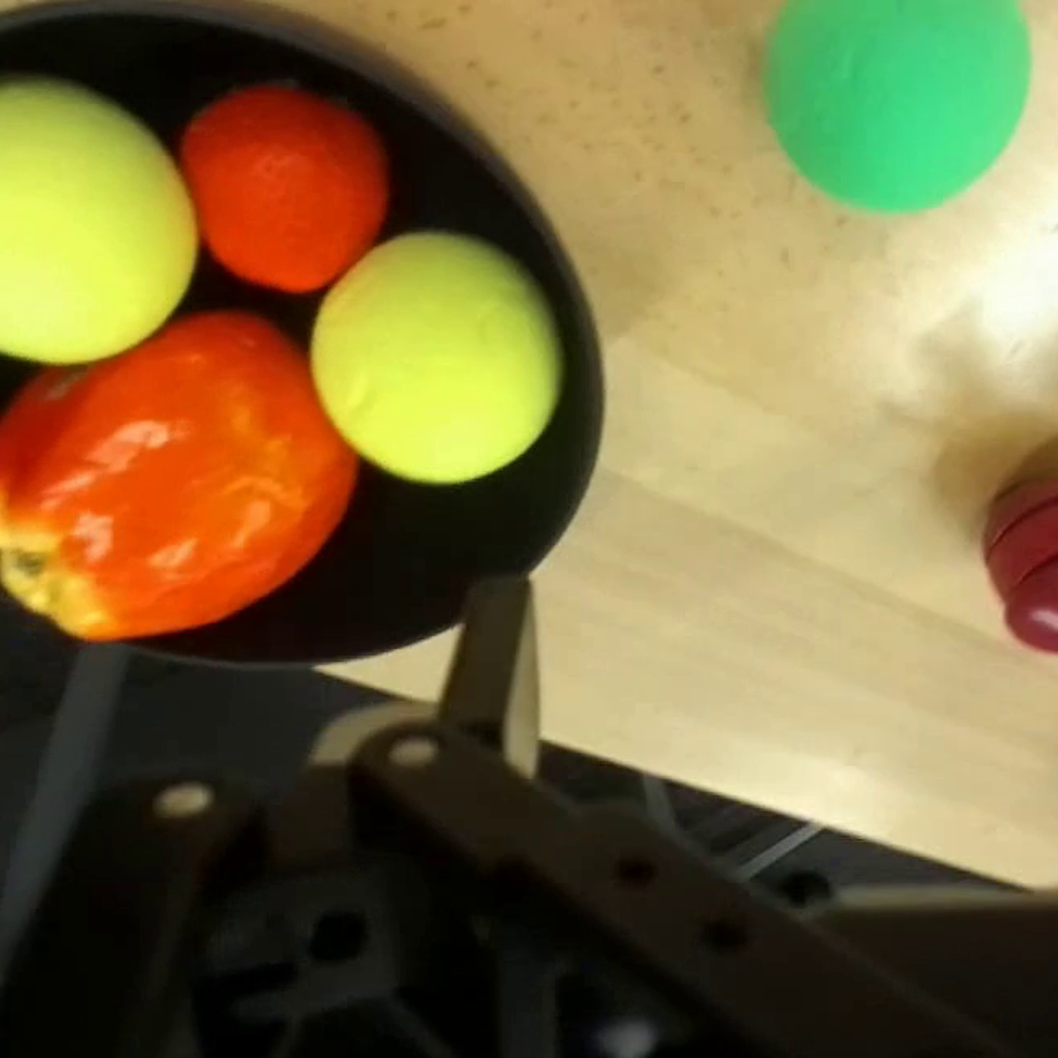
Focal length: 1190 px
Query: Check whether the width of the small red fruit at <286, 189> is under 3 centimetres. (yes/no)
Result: No
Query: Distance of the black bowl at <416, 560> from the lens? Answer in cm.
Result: 34.1 centimetres
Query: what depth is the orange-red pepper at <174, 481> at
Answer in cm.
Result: 27.6 centimetres
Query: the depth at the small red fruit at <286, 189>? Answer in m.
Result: 0.260 metres
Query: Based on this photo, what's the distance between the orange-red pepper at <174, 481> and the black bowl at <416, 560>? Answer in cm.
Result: 7.9 centimetres
